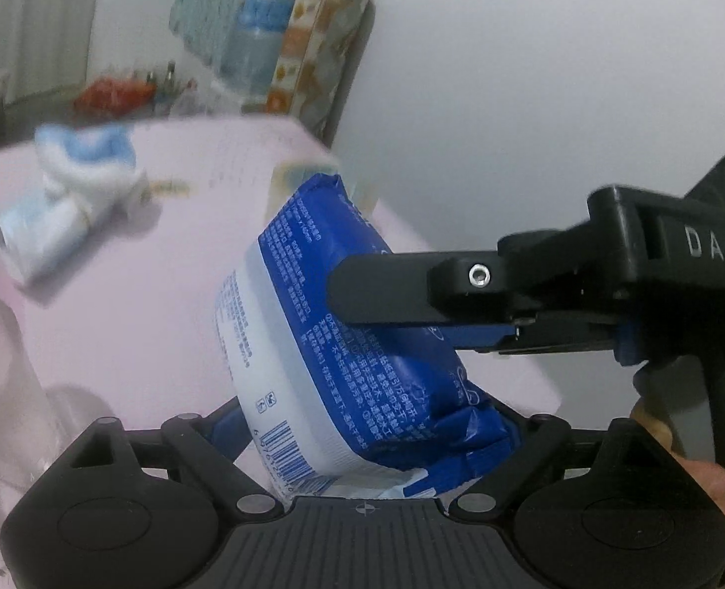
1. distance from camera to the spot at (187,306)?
24.1 cm
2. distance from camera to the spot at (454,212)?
84.2 cm
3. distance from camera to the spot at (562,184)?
62.5 cm
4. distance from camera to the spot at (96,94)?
138.4 cm
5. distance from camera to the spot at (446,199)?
85.1 cm
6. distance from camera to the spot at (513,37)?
58.6 cm
